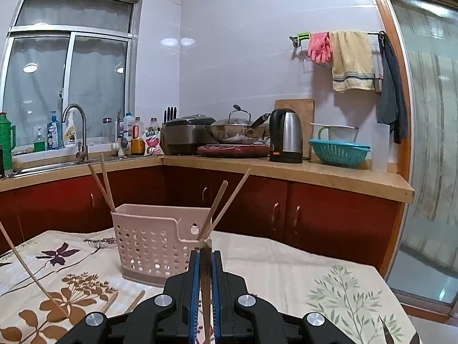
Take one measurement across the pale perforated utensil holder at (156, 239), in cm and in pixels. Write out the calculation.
True size ≈ 15.9 cm
Opposite edges: (156, 285), (160, 206)
Size in the image = √((160 − 156)² + (285 − 206)²) = 79 px
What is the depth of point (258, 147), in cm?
107.9
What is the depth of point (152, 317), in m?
0.063
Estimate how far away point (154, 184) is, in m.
1.182
